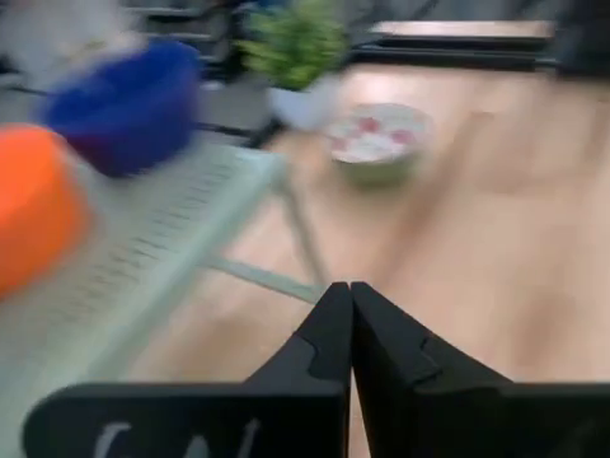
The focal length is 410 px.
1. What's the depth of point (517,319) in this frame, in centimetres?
31.7 cm.
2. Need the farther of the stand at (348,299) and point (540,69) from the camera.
Point (540,69).
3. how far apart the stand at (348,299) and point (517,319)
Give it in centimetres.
28.0 cm.
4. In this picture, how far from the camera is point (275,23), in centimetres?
50.7 cm.
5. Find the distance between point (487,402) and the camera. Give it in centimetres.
3.6 cm.
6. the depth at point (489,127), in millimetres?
510 mm.
